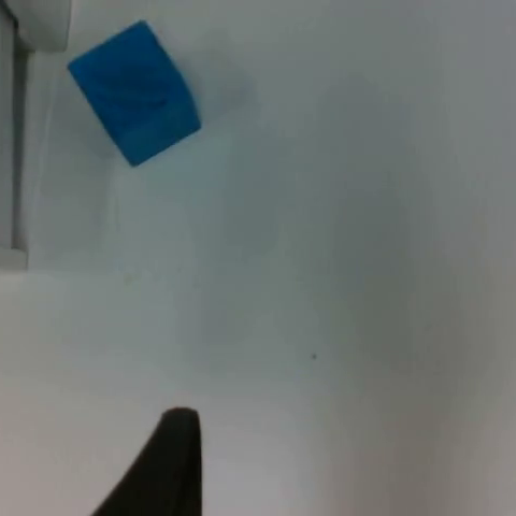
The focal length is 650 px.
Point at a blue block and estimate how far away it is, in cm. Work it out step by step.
Pixel: (134, 88)
Opposite edges: (106, 41), (169, 145)
Span in the image = sqrt((169 - 106)^2 + (145 - 41)^2) = 122 px
Physical span: about 6.6 cm
Depth = focal length * physical span / span in the image = 650 * 6.6 / 122 = 35.2 cm
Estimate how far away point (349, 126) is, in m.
0.388
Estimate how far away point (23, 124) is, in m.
0.404
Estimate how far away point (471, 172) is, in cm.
37.6
